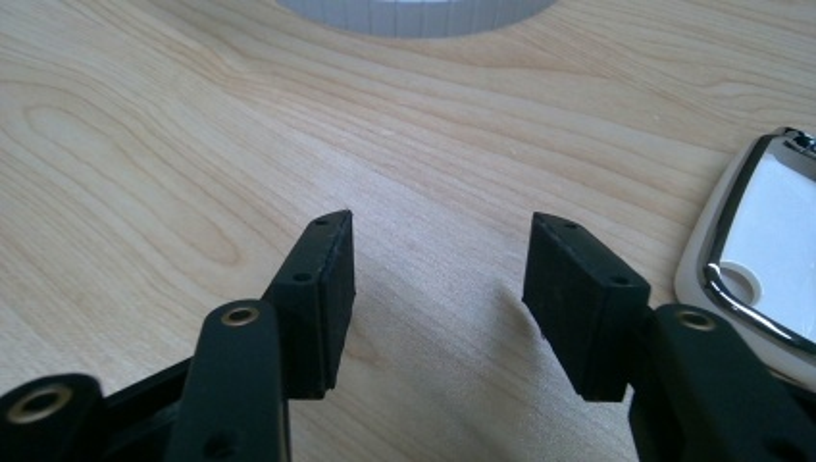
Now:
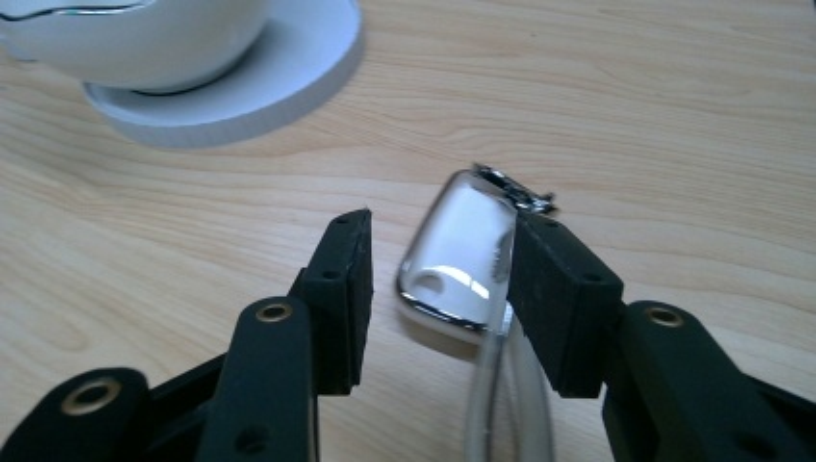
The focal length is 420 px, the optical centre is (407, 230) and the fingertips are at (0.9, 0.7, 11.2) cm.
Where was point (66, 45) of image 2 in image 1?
out of view
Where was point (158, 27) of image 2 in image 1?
out of view
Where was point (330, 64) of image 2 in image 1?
out of view
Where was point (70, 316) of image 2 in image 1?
[216, 217]
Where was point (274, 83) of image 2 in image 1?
out of view
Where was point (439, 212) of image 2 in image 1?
[744, 189]
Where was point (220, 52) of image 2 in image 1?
out of view
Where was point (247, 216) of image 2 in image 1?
[446, 134]
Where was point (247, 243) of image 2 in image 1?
[449, 169]
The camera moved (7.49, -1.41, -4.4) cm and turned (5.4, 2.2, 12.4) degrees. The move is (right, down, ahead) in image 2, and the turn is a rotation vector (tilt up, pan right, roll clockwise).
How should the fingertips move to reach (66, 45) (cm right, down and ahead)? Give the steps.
Match in image 1: out of view, so can't triangulate
Estimated depth ≈ 17.3 cm
Right of the camera ≈ -14.2 cm
Down from the camera ≈ -7.7 cm
From the fingertips = (right, down, depth) - fingertips = (-14.2, -7.7, 17.3) - (0.9, 0.7, 11.2) = (-15.1, -8.4, 6.1) cm
Between the fingers? no
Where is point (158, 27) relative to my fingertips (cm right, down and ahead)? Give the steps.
Match in image 1: out of view, so can't triangulate
Estimated depth ≈ 17.4 cm
Right of the camera = (x - centre x) · depth / focal length = (158 - 407) · 17.4 / 420 = -10.3 cm
Down from the camera = (y - centre y) · depth / focal length = (27 - 230) · 17.4 / 420 = -8.4 cm
From the fingertips = (right, down, depth) - fingertips = (-10.3, -8.4, 17.4) - (0.9, 0.7, 11.2) = (-11.2, -9.1, 6.2) cm
Between the fingers? no
